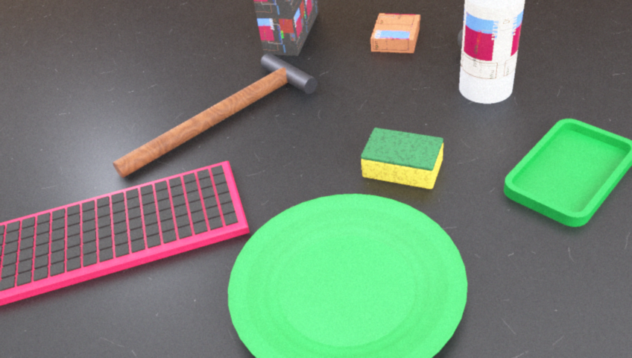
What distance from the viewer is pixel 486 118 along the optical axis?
0.857 metres

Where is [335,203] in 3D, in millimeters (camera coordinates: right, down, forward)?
(23, 30, 742)

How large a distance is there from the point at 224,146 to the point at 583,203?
0.477 m

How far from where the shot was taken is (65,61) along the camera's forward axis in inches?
43.19

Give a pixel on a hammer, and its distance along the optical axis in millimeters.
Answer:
(218, 112), 899 millimeters

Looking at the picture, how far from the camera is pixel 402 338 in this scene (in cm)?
60.7

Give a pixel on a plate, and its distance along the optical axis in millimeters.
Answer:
(348, 282), 671 millimeters

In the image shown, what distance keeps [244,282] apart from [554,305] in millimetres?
328

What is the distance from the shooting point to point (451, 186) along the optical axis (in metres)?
0.767

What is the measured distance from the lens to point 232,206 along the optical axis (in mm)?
758

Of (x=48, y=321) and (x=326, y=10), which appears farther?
(x=326, y=10)

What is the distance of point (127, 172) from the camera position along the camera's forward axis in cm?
83.6

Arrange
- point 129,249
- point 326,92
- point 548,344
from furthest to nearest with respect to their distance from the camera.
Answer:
point 326,92, point 129,249, point 548,344

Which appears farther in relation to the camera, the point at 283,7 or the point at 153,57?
the point at 153,57

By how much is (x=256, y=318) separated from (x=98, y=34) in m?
0.754

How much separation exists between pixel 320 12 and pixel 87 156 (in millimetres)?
500

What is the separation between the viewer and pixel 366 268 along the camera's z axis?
682mm

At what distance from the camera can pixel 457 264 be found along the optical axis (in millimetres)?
654

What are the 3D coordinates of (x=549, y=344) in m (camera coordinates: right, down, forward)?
(0.228, 0.162, 0.596)
